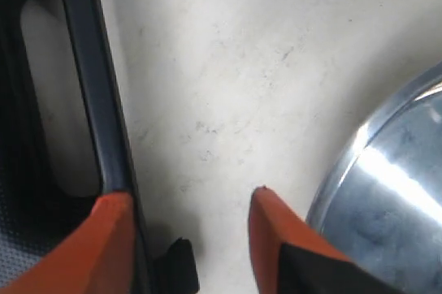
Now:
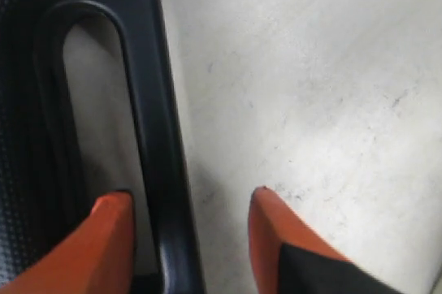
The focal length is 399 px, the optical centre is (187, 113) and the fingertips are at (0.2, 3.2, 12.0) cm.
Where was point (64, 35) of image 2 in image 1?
[19, 3]
